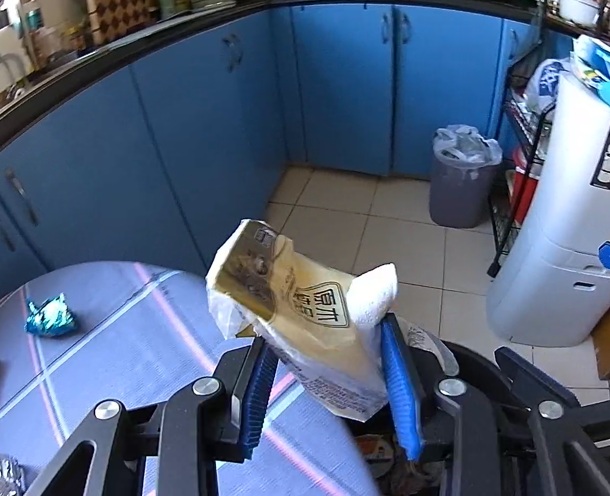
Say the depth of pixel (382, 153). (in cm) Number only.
131.1
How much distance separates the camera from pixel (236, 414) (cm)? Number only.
7.2
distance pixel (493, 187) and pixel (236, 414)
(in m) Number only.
1.274
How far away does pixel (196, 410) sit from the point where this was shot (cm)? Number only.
6.8
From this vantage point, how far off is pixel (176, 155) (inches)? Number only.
30.6
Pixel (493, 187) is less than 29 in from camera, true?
No.
